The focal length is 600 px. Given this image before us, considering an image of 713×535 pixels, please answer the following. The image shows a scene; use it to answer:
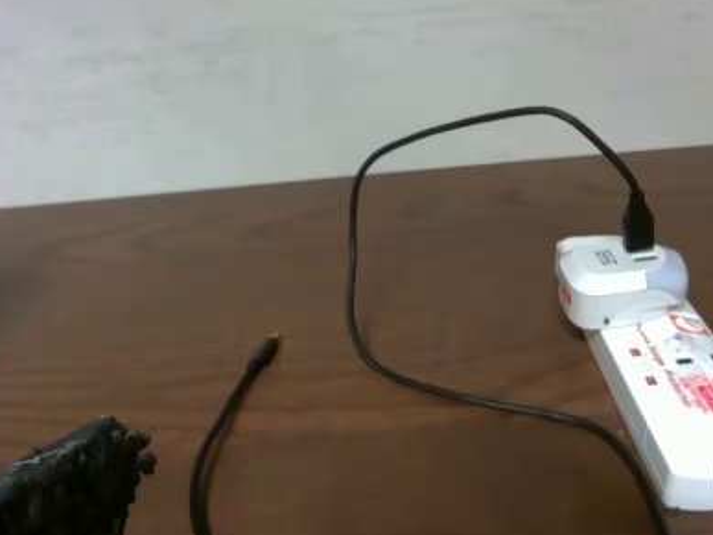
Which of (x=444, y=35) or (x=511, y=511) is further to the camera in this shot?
(x=444, y=35)

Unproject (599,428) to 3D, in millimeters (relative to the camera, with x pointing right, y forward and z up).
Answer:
(126, 298, -83)

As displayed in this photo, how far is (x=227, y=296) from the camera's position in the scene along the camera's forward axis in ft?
1.52

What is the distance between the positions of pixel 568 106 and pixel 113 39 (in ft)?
1.41

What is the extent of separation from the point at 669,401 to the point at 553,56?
1.244 feet

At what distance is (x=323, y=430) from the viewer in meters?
0.33

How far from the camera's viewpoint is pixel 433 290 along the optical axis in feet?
1.40

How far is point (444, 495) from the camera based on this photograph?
284 millimetres

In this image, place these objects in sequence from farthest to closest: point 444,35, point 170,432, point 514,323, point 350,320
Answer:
point 444,35, point 350,320, point 514,323, point 170,432

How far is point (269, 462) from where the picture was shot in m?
0.32

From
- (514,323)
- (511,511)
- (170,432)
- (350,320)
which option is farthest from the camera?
(350,320)

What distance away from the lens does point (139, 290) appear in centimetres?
48.9

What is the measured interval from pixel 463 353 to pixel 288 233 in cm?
22.6

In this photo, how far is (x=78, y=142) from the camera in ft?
2.03

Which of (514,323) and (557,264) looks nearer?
(557,264)

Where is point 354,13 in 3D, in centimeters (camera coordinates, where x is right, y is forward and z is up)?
(0.0, 53.6, 22.8)

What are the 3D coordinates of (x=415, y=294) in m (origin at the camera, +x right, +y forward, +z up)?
(0.044, 0.429, -0.019)

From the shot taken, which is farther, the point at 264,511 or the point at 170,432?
the point at 170,432

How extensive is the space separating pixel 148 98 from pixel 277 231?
18.8 centimetres

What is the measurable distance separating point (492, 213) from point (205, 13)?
312 mm

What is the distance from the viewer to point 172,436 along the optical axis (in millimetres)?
350

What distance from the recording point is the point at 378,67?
56.1cm

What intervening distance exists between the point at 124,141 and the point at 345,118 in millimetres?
221
